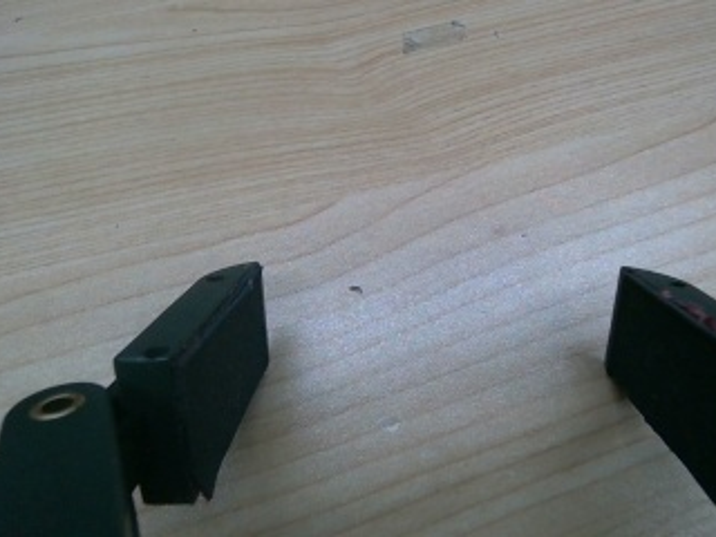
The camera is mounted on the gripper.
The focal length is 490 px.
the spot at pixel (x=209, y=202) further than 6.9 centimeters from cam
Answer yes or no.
Yes.
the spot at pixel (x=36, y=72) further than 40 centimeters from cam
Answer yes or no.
No.
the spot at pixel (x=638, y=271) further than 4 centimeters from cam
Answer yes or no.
Yes.
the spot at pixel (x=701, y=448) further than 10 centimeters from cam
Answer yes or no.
No.
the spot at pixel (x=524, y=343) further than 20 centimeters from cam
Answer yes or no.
No.
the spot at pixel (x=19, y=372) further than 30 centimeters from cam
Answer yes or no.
No.
